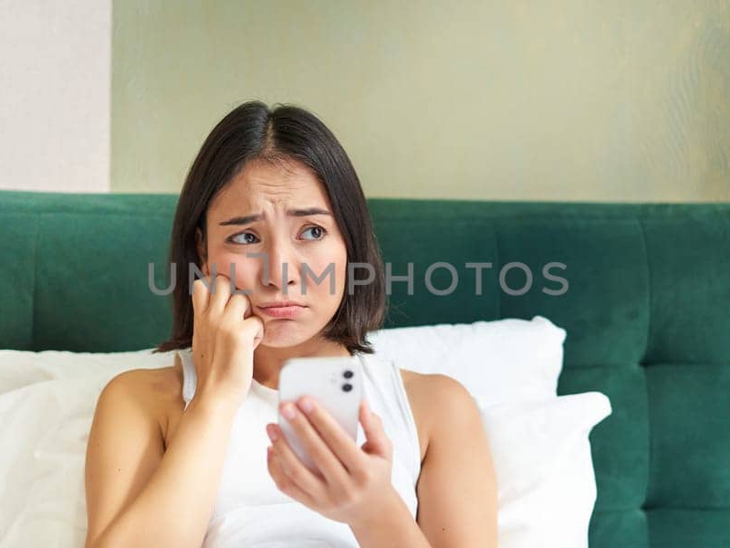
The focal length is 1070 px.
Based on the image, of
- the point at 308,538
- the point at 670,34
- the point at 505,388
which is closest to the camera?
the point at 308,538

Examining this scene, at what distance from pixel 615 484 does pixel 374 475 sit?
2.40ft

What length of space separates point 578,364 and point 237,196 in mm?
690

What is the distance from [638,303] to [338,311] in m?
0.56

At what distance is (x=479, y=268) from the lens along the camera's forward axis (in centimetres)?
170

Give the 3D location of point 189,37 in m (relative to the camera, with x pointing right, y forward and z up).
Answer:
(-0.29, 1.75, 0.39)

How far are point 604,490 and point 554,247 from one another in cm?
39

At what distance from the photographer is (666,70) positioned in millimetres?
1876

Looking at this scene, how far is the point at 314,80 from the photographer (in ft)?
5.88

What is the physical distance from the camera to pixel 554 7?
6.04ft

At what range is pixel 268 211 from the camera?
1257mm

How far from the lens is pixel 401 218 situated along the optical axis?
1.70 metres

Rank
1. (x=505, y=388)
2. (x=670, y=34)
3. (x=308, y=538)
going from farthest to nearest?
1. (x=670, y=34)
2. (x=505, y=388)
3. (x=308, y=538)

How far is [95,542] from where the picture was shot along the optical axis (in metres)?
1.15

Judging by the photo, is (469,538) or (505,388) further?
(505,388)

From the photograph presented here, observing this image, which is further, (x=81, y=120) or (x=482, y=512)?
(x=81, y=120)

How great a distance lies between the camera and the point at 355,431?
1067mm

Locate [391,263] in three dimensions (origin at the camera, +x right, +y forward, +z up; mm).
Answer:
(41, 1682, 17)

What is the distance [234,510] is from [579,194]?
91 centimetres

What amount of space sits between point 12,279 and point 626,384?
96cm

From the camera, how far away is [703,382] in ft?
5.58

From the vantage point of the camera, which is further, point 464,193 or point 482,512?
point 464,193

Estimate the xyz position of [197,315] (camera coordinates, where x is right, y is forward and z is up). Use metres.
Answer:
(-0.19, 1.25, -0.05)
